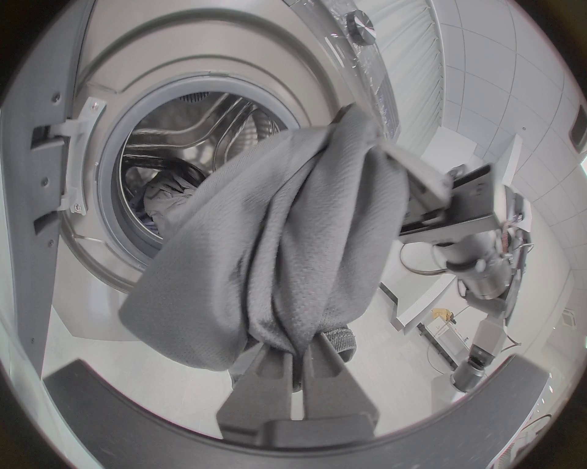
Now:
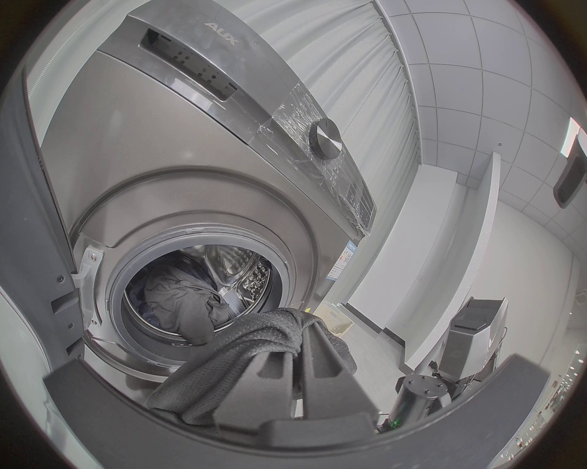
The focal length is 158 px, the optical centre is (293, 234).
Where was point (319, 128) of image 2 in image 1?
[356, 17]
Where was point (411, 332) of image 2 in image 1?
[404, 292]
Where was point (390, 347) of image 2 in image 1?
[384, 302]
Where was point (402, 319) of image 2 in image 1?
[398, 277]
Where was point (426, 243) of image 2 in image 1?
hidden
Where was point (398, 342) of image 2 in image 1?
[391, 299]
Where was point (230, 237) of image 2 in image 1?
[256, 89]
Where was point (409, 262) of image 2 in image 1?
hidden
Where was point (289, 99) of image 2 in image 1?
out of view
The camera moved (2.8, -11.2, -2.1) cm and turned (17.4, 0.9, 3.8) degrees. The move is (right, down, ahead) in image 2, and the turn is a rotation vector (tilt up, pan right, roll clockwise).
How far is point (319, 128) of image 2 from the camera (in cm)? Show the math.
In image 1: (356, 17)
Lens distortion: too large to triangulate
Depth by eye ≈ 18.4 cm
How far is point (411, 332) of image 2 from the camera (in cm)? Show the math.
In image 1: (404, 292)
Lens distortion: too large to triangulate
Depth by eye ≈ 172.3 cm
